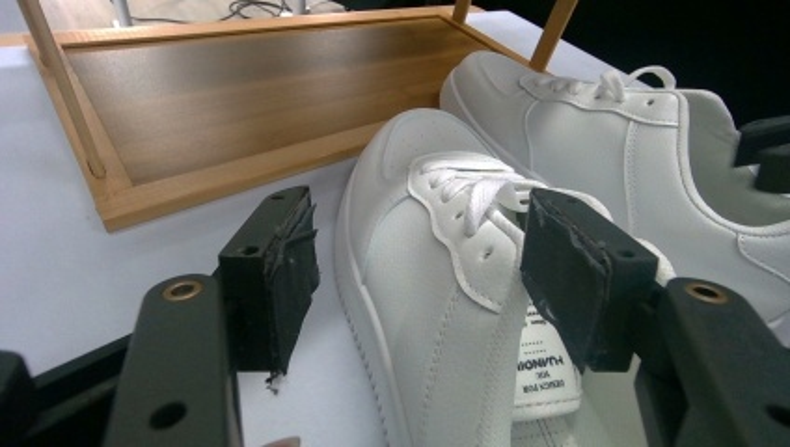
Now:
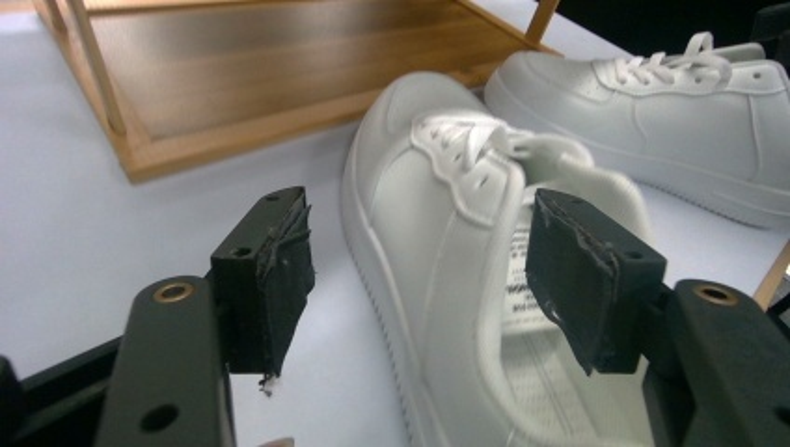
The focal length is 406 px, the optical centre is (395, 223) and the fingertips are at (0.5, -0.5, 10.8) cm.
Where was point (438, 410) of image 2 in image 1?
out of view
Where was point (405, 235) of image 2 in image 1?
[400, 299]
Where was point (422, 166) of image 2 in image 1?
[419, 220]
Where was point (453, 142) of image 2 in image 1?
[454, 195]
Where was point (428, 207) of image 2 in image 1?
[426, 271]
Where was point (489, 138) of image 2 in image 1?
[495, 196]
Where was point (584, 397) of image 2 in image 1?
out of view
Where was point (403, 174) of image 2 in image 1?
[398, 227]
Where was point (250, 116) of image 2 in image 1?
[242, 154]
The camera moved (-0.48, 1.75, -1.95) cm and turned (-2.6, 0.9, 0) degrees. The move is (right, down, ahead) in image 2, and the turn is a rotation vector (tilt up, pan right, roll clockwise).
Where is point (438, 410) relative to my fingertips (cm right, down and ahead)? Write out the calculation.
Match in image 1: out of view, so can't triangulate
Estimated depth ≈ 14.0 cm
Right of the camera = (x - centre x) * depth / focal length = (438 - 395) * 14.0 / 406 = 1.5 cm
Down from the camera = (y - centre y) * depth / focal length = (410 - 223) * 14.0 / 406 = 6.4 cm
Offset = (right, down, depth) - fingertips = (1.5, 6.4, 14.0) - (0.5, -0.5, 10.8) = (1.0, 6.9, 3.2) cm
Between the fingers? no
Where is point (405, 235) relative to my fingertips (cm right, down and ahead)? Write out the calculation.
Match in image 1: (400, 299)
Lens distortion: small
Corrected for the turn = (400, 299) rotated by (2.6, -0.9, 0) degrees = (394, 280)
Shift in y = 280 - 235 = 45 px
Pixels from centre = 280 - 223 = 57 px
Depth = (focal length * move down - pixels from centre * move ahead) / shift = (406 * 1.75 - 57 * (-1.95)) / 45 = (710.5 - (-111.15)) / 45 = 821.65 / 45 = 18.3 cm
Right of the camera = (x - centre x) * depth / focal length = (405 - 395) * 18.3 / 406 = 0.5 cm
Down from the camera = (y - centre y) * depth / focal length = (235 - 223) * 18.3 / 406 = 0.5 cm
Offset = (right, down, depth) - fingertips = (0.5, 0.5, 18.3) - (0.5, -0.5, 10.8) = (0.0, 1.0, 7.5) cm
Between the fingers? no
